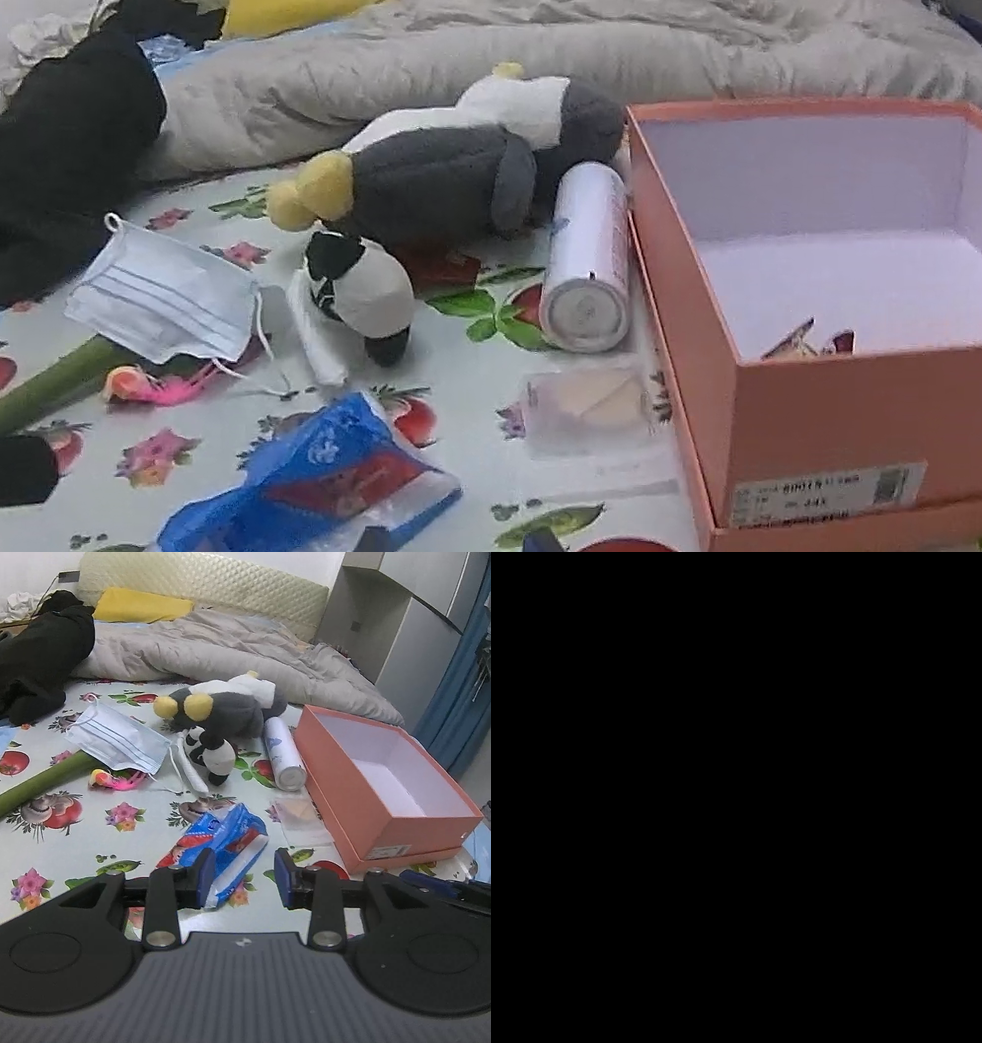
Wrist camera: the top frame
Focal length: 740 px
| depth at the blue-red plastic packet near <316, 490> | 34.3 centimeters |
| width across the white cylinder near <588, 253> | 5.5 centimeters |
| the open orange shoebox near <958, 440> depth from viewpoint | 26.1 centimeters |
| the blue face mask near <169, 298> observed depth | 53.0 centimeters |
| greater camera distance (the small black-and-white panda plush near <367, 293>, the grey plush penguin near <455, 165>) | the grey plush penguin |
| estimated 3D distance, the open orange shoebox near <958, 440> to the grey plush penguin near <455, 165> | 39.3 centimeters |
